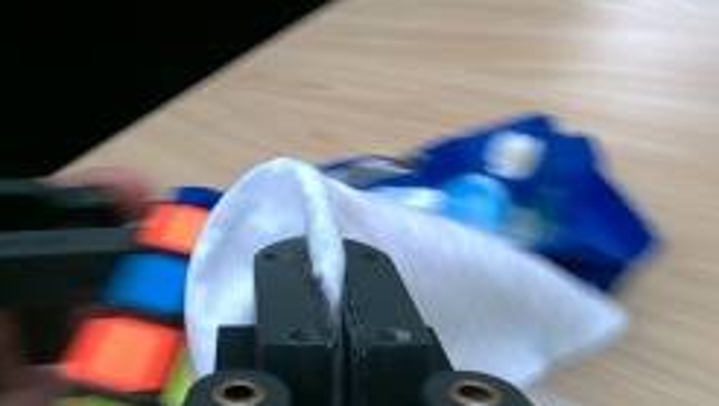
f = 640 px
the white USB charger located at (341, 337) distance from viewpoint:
Can't see any white USB charger.
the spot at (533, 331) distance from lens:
18.8 cm.
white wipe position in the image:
(466, 287)
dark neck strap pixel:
Not in view.
